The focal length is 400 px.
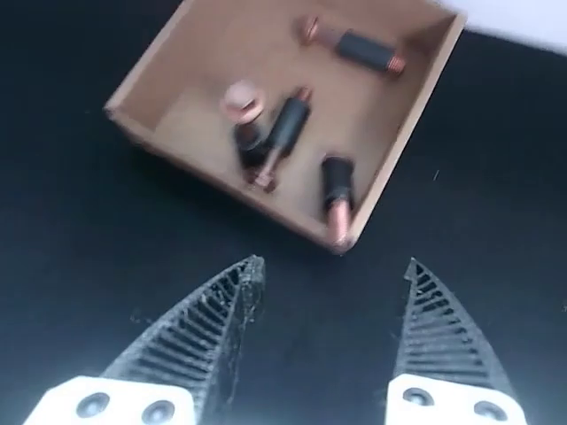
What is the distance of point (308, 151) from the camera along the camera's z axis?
10.09 inches

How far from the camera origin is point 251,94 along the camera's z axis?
0.607 ft

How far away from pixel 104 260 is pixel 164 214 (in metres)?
0.04

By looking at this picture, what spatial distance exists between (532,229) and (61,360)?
28.6 cm

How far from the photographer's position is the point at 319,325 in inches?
9.04

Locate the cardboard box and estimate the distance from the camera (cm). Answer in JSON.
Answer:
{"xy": [160, 106], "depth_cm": 25.5}

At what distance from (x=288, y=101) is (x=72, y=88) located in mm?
150

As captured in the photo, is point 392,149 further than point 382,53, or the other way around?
point 382,53

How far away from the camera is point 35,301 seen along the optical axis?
0.23m

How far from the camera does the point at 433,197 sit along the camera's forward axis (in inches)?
9.80

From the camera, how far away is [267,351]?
22.6 cm

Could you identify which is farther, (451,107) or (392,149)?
(451,107)

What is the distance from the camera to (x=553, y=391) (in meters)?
0.22

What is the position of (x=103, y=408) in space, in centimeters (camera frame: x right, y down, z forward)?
(-3.5, 3.7, 7.5)

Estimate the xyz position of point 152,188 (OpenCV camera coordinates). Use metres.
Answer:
(-0.089, -0.016, 0.253)

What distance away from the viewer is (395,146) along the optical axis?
8.49 inches

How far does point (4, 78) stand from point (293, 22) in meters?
0.20
